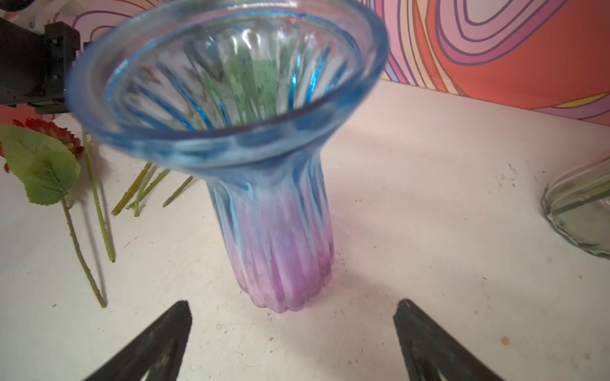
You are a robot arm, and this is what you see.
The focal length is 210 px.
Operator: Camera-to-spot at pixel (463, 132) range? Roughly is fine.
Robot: Depth: 14 inches.
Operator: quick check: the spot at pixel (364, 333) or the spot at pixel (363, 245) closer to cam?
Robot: The spot at pixel (364, 333), by the look of it.
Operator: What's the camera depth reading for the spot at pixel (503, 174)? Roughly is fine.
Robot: The depth is 12 inches.
